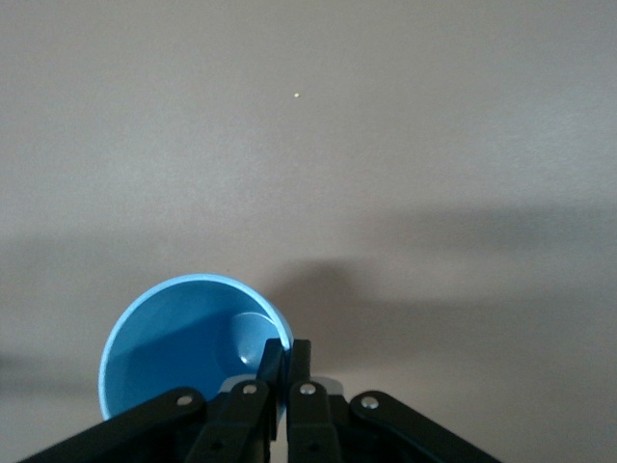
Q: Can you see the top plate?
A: No
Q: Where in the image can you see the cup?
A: <184, 343>
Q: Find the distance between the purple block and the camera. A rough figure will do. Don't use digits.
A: Not in view
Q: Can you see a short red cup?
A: No
